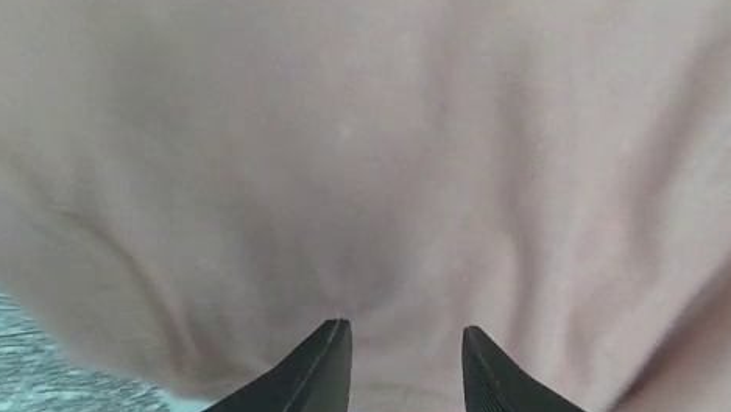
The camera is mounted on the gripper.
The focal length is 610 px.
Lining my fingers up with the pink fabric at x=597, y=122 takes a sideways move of 5 centimeters to the right.
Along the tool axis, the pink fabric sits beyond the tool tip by 5 centimeters.
